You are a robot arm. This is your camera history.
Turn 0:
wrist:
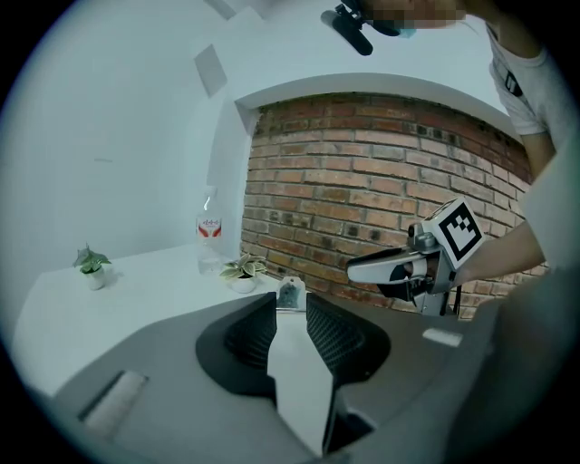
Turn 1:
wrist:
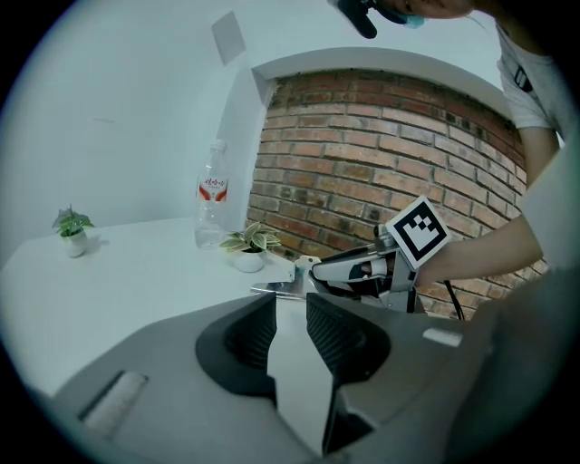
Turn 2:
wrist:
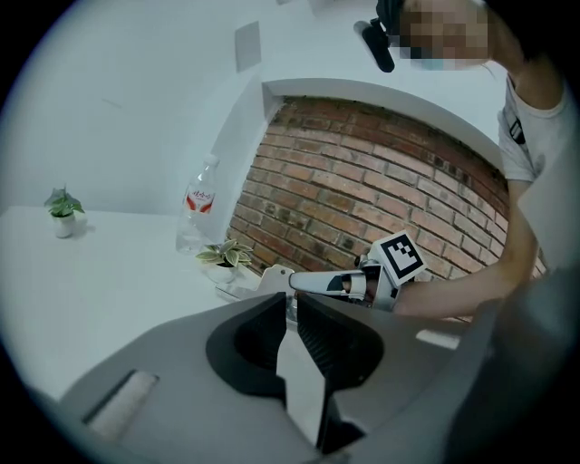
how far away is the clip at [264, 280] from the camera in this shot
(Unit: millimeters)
203 mm

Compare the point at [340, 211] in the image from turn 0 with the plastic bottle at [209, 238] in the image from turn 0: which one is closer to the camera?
the plastic bottle at [209, 238] in the image from turn 0

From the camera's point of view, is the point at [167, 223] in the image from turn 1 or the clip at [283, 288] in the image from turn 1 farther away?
the point at [167, 223] in the image from turn 1

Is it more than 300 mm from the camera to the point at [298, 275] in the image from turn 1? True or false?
false

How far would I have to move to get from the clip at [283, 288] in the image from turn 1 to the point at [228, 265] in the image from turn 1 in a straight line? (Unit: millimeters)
114 mm

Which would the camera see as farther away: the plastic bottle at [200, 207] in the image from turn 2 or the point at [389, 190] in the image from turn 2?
the point at [389, 190] in the image from turn 2

